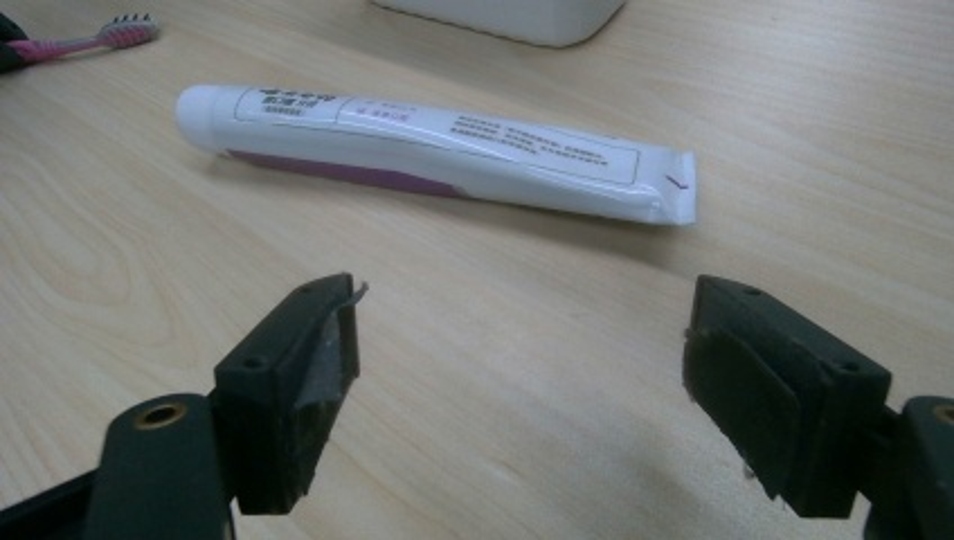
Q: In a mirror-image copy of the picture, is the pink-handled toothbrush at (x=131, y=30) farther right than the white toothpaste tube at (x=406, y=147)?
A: yes
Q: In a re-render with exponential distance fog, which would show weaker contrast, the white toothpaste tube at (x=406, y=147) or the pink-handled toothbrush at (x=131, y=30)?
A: the pink-handled toothbrush
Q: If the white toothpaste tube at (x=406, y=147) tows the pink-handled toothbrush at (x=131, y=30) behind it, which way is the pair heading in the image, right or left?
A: right
